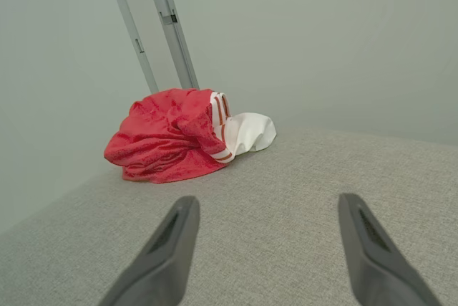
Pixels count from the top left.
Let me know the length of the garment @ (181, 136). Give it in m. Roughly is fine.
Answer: Approximately 0.20 m
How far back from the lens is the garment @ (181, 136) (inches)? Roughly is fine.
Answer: Approximately 17 in
